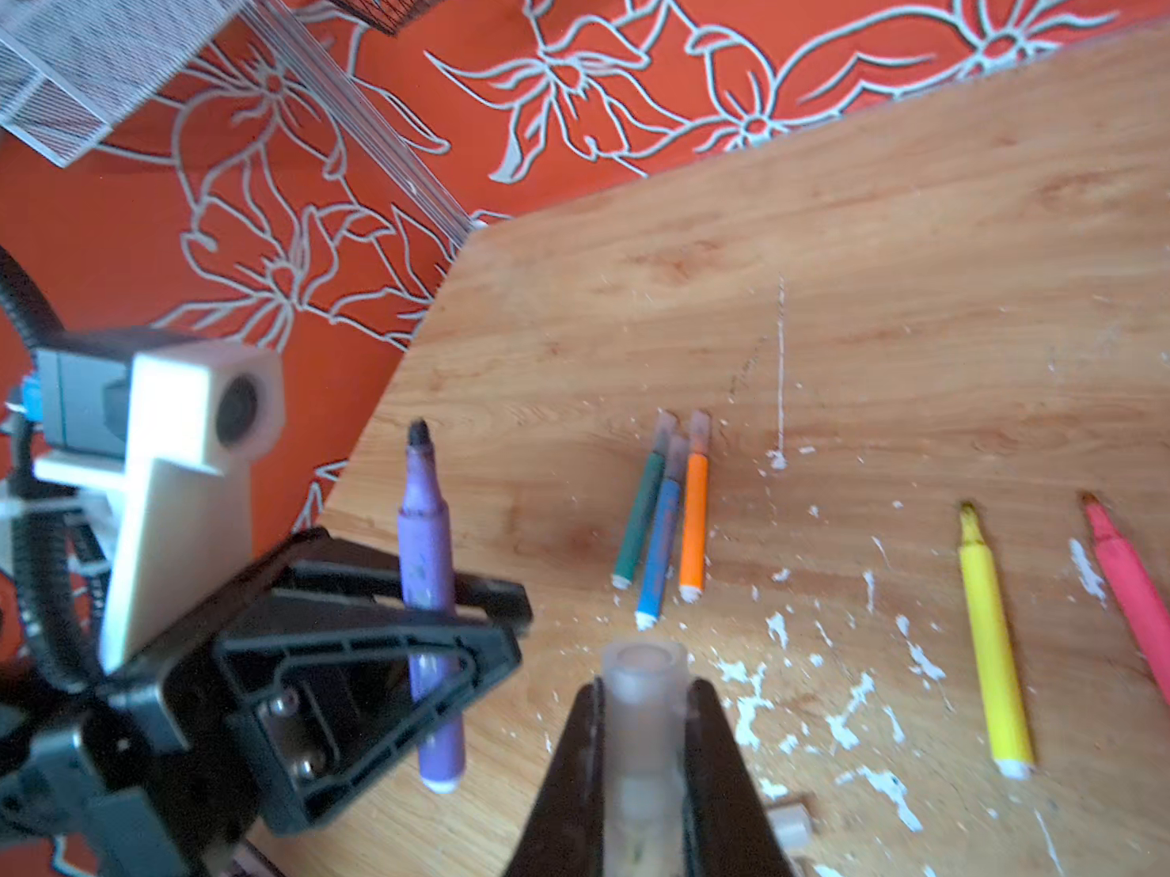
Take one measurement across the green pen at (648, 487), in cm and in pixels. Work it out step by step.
Real size ≈ 13.6 cm
Edge pixels: (619, 588), (671, 413)
Apparent size = √((671 - 619)² + (588 - 413)²) = 183 px
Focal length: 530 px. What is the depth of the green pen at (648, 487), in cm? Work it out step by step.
Distance = focal length × real size / apparent size = 530 × 13.6 / 183 = 39.4 cm
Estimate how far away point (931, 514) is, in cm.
31.4
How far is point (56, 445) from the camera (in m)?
0.144
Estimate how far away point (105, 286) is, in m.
0.531
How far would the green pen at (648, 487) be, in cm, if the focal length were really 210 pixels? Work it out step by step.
Distance = focal length × real size / apparent size = 210 × 13.6 / 183 = 15.6 cm
